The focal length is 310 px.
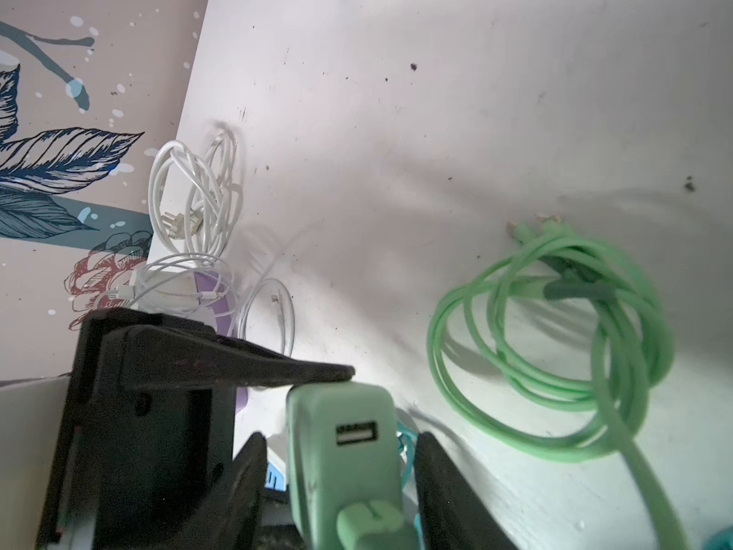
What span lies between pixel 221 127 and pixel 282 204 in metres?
0.197

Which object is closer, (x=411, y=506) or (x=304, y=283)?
(x=411, y=506)

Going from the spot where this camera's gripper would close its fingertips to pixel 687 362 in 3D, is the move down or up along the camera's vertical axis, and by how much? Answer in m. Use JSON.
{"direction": "up", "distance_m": 0.018}

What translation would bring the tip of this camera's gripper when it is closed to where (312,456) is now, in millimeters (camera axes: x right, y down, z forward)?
(-6, -3, -12)

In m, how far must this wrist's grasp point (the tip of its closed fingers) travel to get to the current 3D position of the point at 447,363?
0.106

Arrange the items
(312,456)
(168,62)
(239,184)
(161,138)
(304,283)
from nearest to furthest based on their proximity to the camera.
1. (312,456)
2. (304,283)
3. (239,184)
4. (168,62)
5. (161,138)

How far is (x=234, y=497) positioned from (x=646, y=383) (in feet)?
0.458

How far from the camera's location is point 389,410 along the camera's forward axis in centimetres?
9.2

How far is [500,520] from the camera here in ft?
0.531

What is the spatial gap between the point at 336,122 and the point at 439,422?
0.226m

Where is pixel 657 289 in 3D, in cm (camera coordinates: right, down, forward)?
(11.6, 0.5, 13.4)

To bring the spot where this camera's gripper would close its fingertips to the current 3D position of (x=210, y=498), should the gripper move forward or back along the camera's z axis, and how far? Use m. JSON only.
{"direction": "back", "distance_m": 0.029}

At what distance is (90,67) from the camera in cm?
45.0

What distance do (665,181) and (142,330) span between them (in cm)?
21.2

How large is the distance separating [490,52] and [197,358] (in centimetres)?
21.3

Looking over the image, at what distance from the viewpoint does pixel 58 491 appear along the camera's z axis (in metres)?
0.094

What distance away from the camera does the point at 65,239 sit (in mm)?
510

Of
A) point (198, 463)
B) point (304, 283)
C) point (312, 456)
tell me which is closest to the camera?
point (312, 456)

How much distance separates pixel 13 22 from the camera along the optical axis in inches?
15.02

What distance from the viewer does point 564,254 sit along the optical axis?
132 millimetres

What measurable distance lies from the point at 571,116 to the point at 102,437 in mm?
231

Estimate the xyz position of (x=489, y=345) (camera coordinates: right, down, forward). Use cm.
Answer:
(6.5, 3.5, 17.2)

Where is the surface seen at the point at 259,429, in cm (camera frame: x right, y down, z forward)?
(-10.5, 13.9, 29.2)

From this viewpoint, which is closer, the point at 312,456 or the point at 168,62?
the point at 312,456

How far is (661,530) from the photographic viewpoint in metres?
0.125

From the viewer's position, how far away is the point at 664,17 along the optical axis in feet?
0.458

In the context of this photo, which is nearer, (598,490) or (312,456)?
(312,456)
